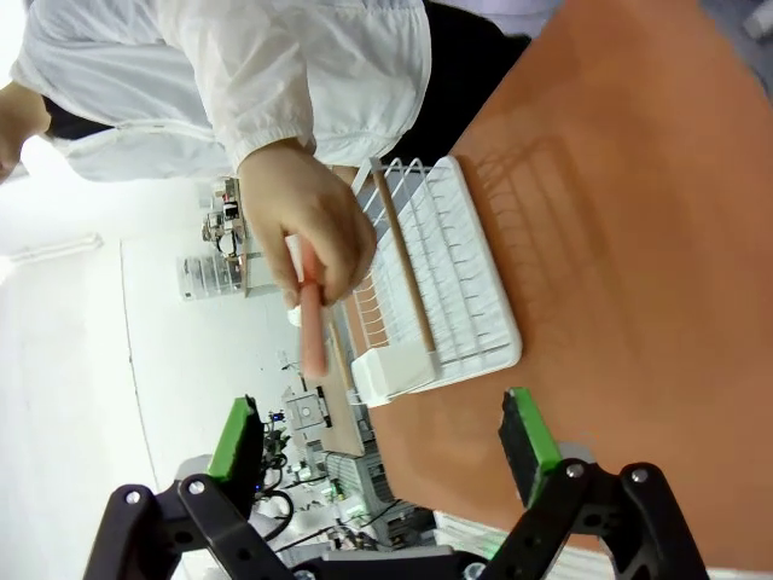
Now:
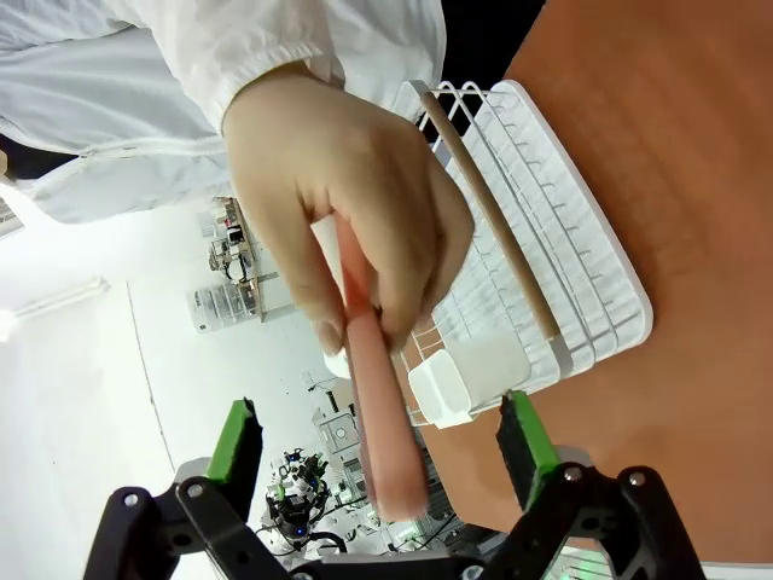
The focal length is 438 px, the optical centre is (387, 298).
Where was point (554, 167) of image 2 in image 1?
[468, 231]
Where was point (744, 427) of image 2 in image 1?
[577, 441]
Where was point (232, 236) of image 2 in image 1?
[228, 211]
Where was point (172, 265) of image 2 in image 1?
[166, 231]
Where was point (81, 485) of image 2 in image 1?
[52, 432]
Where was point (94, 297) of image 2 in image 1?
[88, 253]
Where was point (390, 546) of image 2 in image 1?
[338, 521]
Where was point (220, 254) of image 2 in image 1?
[214, 226]
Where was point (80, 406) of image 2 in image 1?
[61, 356]
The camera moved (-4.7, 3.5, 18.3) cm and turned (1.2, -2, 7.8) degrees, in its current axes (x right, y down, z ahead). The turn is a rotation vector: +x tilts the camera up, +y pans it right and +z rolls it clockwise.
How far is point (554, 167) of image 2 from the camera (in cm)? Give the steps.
In image 1: (468, 231)
Lens distortion: too large to triangulate
Depth by eye ≈ 41.8 cm
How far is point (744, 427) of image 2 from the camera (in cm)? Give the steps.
In image 1: (577, 441)
Lens distortion: too large to triangulate
Depth by eye ≈ 28.0 cm
